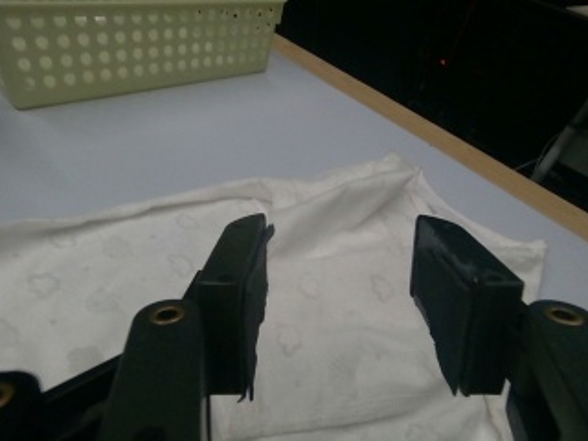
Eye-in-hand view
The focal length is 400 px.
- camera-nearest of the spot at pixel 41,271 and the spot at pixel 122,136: the spot at pixel 41,271
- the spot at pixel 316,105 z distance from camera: 0.44 metres
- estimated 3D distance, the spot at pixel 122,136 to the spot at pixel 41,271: 0.15 metres
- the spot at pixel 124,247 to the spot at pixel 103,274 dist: 0.02 metres
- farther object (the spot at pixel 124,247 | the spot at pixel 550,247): the spot at pixel 550,247
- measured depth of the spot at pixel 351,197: 0.28 metres
